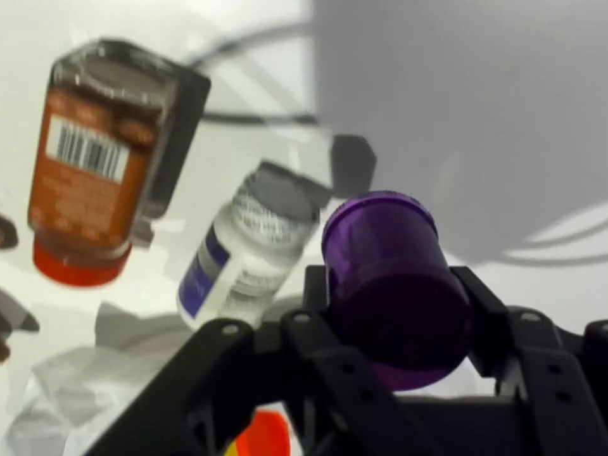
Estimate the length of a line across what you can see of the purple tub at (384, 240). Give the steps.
Actual size: about 6.9 cm
Opposite edges: (349, 201), (431, 384)
Apparent size = sqrt((431 - 349)^2 + (384 - 201)^2) = 201 px
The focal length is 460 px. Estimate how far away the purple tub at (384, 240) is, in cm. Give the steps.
Distance = focal length * actual size / apparent size = 460 * 6.9 / 201 = 15.8 cm
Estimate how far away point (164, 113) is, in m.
0.179
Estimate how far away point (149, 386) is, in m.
0.098
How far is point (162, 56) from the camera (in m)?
0.198
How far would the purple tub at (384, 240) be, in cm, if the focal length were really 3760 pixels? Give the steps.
Distance = focal length * actual size / apparent size = 3760 * 6.9 / 201 = 129.1 cm
